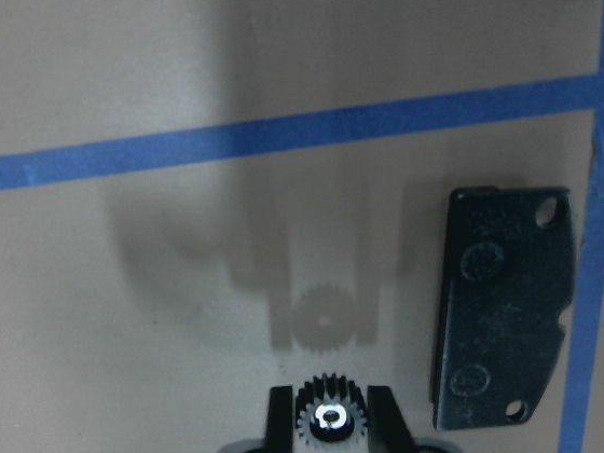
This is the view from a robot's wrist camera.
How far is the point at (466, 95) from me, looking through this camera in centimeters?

14.5 centimeters

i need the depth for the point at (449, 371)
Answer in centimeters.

16.9 centimeters

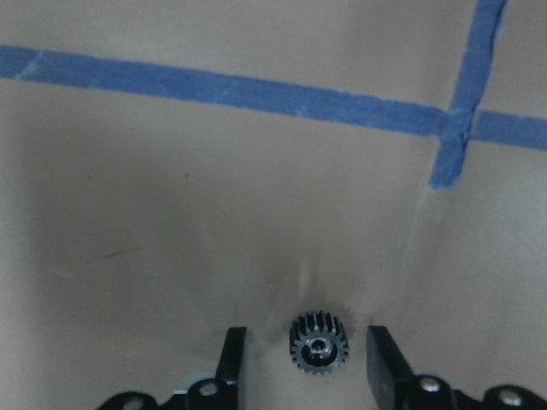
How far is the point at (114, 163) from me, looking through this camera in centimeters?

13.6 centimeters

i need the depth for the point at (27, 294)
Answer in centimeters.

15.1 centimeters

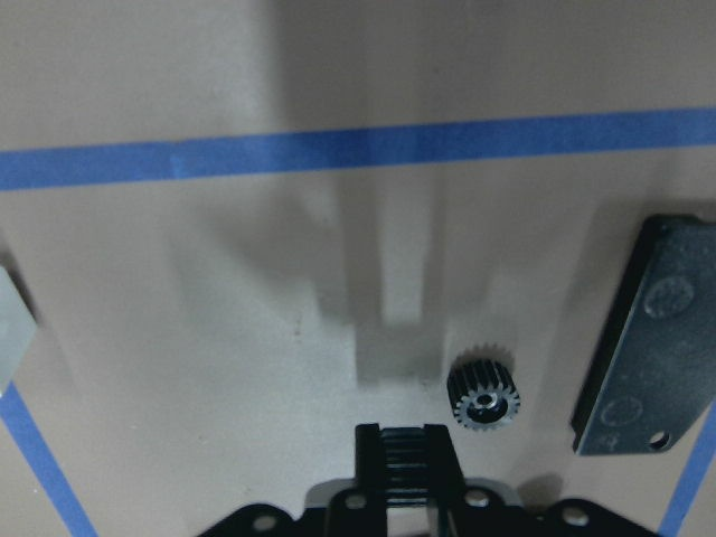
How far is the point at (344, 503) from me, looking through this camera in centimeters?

11.2 centimeters

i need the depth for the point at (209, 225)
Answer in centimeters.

13.7 centimeters

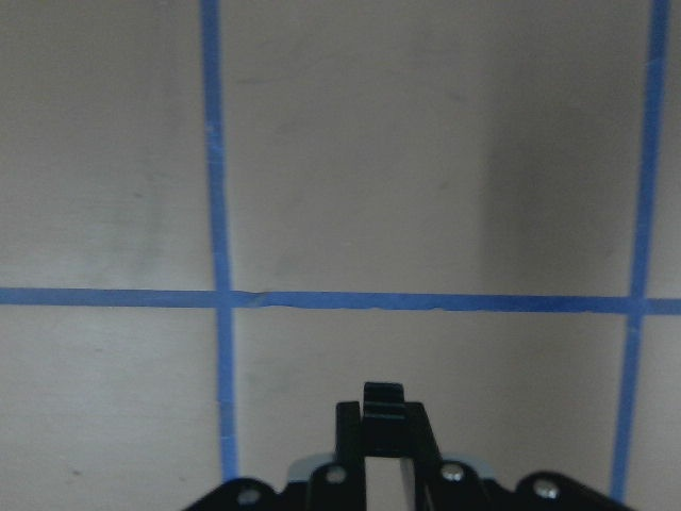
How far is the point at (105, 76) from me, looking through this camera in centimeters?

26.4 centimeters

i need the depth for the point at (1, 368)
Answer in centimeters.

28.9 centimeters

